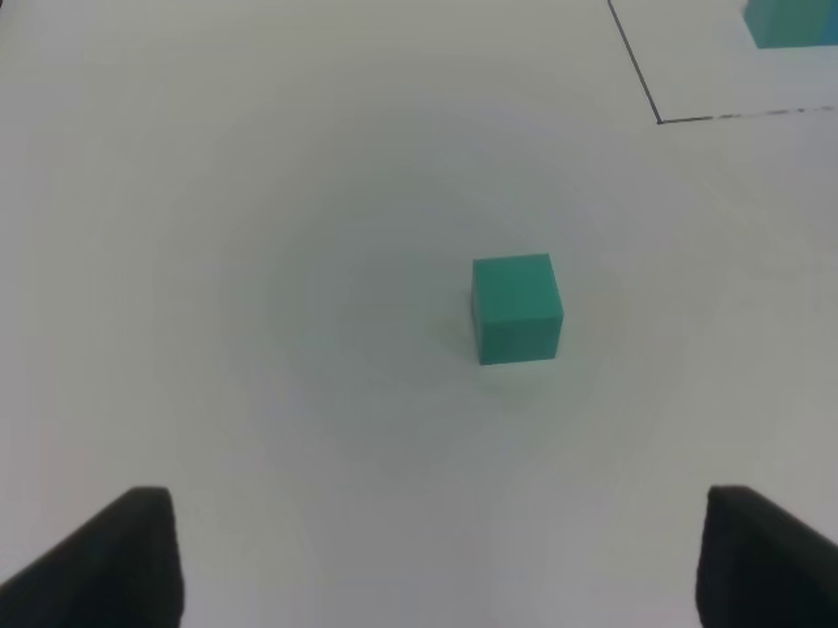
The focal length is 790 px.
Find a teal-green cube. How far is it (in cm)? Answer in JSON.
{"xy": [516, 301], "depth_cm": 39.6}
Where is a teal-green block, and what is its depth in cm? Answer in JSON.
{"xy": [778, 22], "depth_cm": 56.4}
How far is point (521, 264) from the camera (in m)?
0.410
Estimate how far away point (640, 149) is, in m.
0.515
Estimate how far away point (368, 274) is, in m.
0.461
